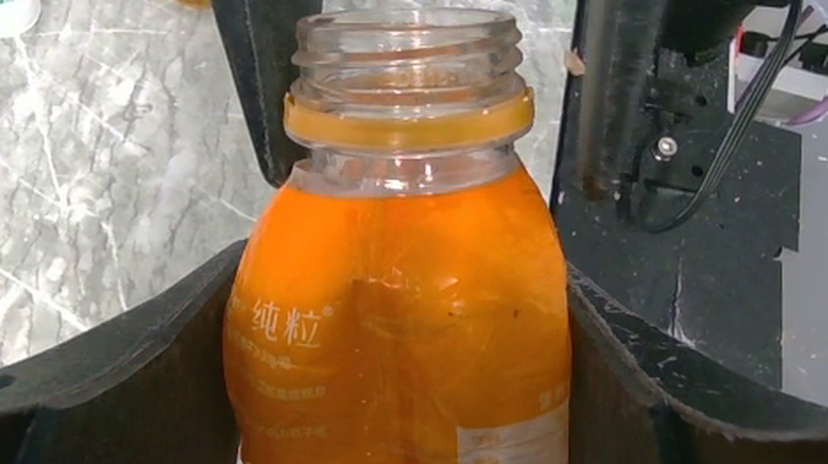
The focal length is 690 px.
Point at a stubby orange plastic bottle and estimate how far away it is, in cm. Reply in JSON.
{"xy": [396, 343], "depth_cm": 9.6}
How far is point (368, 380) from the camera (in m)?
0.099
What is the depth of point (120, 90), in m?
0.321
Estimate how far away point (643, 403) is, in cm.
7.4
